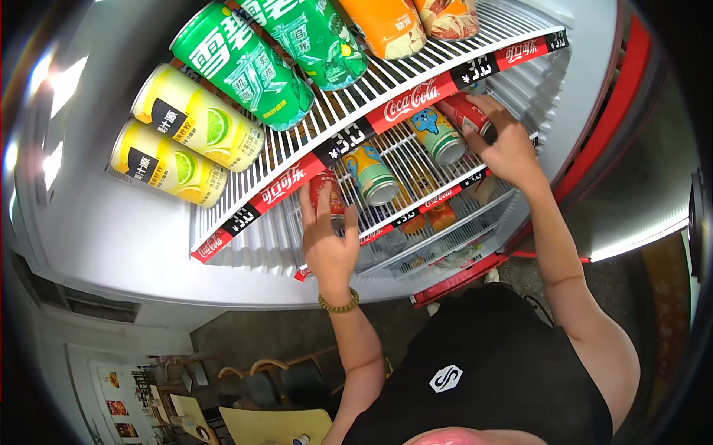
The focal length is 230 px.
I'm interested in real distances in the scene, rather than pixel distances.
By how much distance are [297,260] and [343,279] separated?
123mm

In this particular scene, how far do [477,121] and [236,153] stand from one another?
309 mm

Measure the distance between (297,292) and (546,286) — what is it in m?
0.46

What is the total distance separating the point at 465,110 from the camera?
0.28m

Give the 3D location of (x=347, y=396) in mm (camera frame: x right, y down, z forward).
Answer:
(-17, 295, 311)

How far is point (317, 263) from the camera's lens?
350 mm

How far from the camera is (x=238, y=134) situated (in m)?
0.18

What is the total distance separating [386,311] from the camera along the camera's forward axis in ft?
5.00

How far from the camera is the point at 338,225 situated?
0.38m

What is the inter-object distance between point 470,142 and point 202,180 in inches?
13.51

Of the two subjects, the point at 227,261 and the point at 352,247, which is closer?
the point at 227,261

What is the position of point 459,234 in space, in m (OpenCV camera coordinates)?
(0.467, 0.039, 0.975)

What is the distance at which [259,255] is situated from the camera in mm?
338

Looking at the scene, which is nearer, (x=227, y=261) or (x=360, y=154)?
(x=227, y=261)

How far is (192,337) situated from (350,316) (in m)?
3.49

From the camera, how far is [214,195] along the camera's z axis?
21.8cm

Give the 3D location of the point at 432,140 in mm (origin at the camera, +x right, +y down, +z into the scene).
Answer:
(111, -125, 306)

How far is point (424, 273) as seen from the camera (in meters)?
1.22

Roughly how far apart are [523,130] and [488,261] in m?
1.03

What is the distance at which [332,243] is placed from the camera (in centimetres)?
33.5
